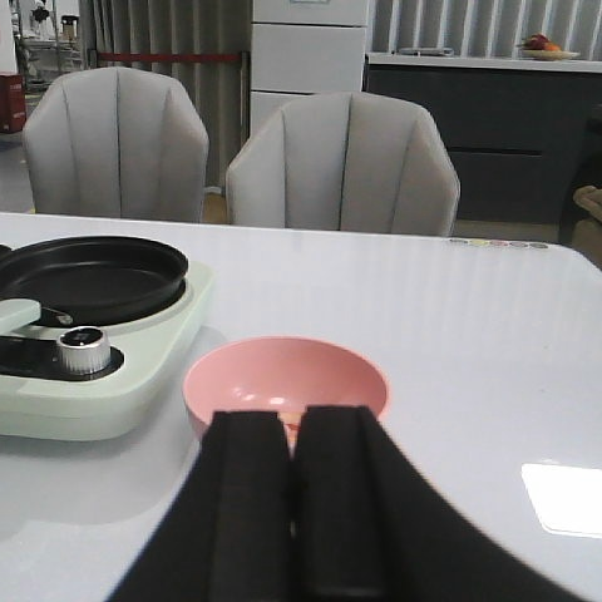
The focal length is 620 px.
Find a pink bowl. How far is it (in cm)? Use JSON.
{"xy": [282, 375], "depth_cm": 44.0}
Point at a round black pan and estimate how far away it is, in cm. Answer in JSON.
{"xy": [103, 281], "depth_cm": 54.9}
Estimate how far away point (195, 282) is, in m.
0.543
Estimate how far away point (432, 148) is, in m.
1.234
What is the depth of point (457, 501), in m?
0.388
